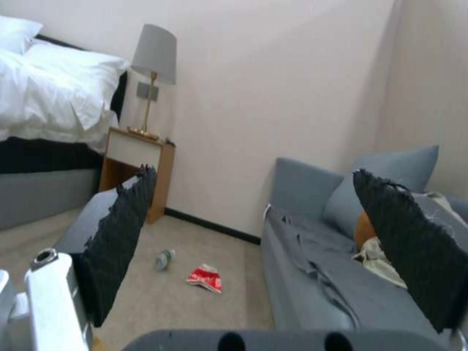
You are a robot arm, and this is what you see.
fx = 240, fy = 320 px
I'd like the real length of the red-and-white packet near (x=205, y=277), please. Give it in centimeters. Answer in a sentence.
From one end to the other, the red-and-white packet near (x=205, y=277) is roughly 15.0 centimetres.
How far is it from the bottle near (x=165, y=257) over to the red-and-white packet near (x=205, y=277), in centimeters? Answer in a sentence.
A string stretched from the bottle near (x=165, y=257) to the red-and-white packet near (x=205, y=277) would measure 21.1 centimetres.
